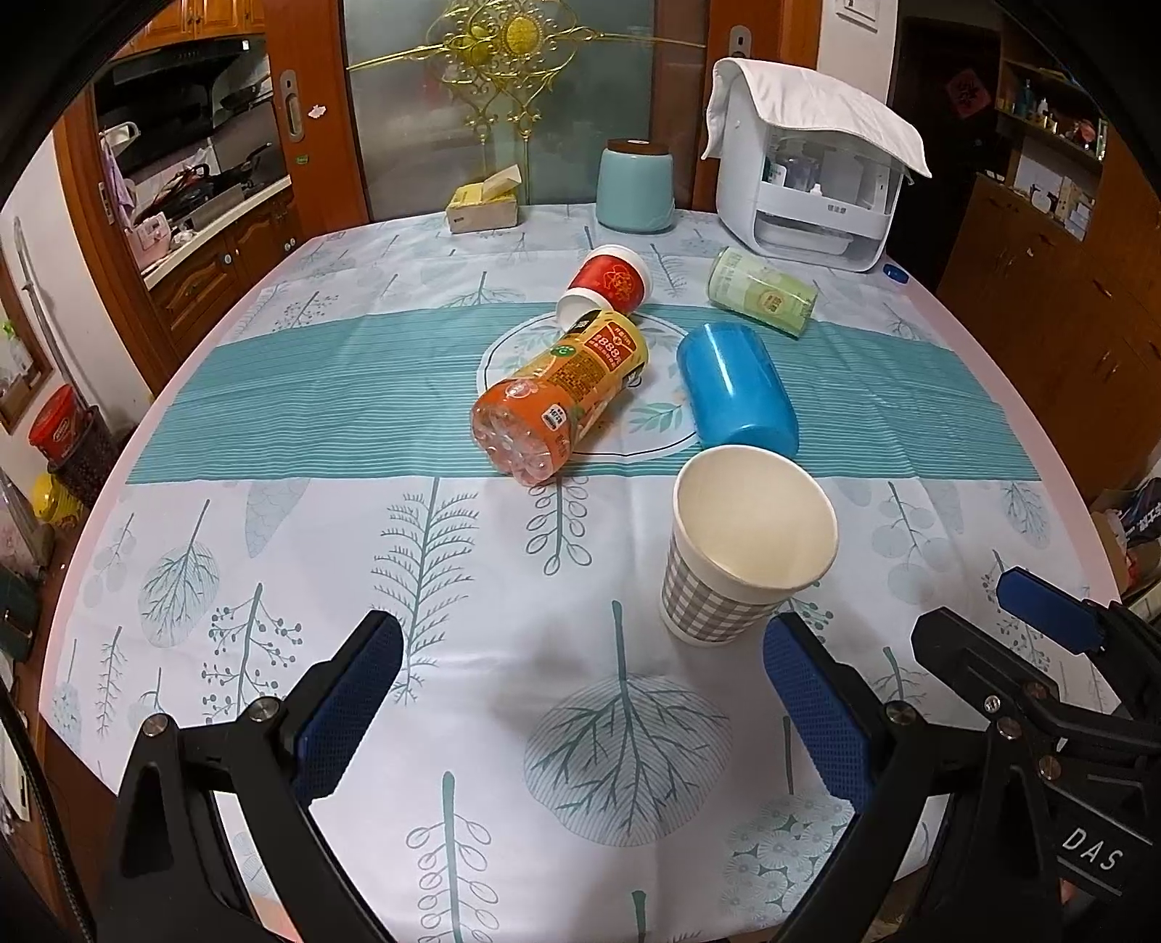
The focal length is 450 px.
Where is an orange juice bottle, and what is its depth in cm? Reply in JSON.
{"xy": [530, 421], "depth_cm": 23.6}
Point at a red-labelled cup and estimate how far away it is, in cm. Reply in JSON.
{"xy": [614, 279], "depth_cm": 34.4}
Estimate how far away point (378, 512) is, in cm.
26.6
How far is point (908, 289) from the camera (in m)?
0.54
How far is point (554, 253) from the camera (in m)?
0.50
